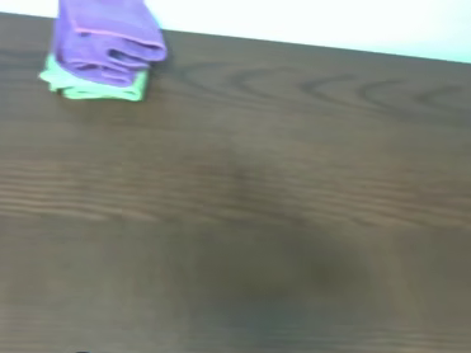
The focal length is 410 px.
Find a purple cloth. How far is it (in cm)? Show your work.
Pixel: (108, 37)
Opposite edges: (53, 43), (164, 43)
Span in pixels = 164 - 53 = 111 px
Real span ≈ 14.0 cm
Depth = focal length * real span / span in pixels = 410 * 14.0 / 111 = 51.7 cm
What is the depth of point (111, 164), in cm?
52.0
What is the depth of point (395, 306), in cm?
49.9
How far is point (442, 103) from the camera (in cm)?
69.1
